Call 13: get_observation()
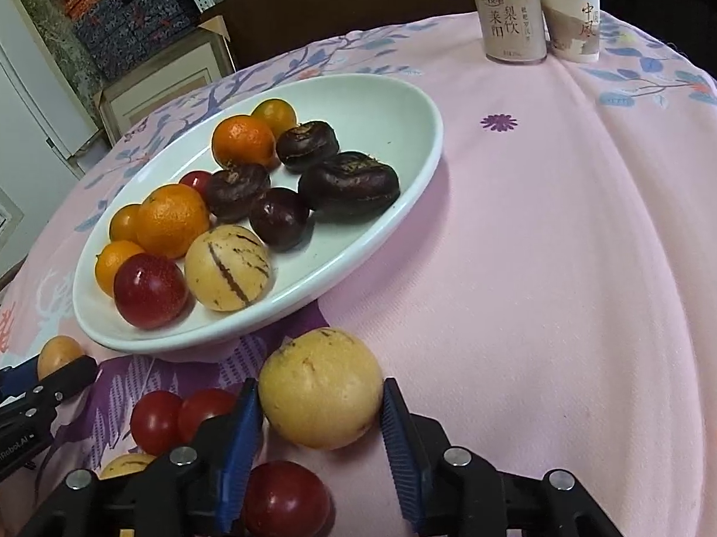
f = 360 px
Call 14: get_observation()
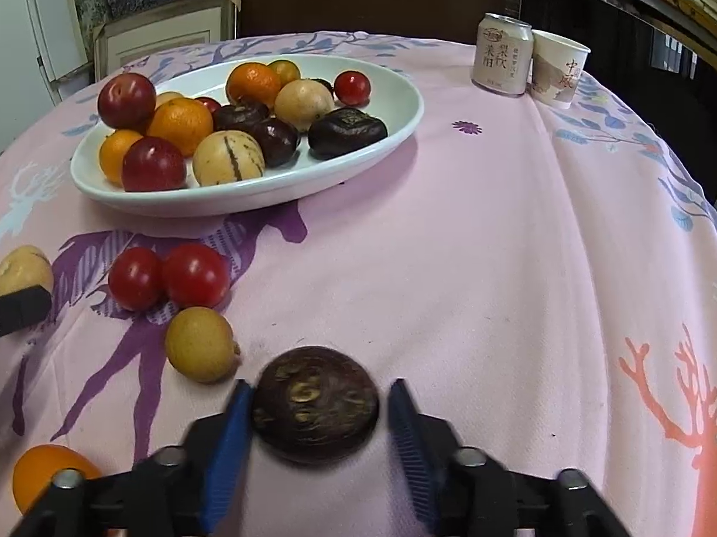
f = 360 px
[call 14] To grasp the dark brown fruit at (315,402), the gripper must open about 1.5 inches.
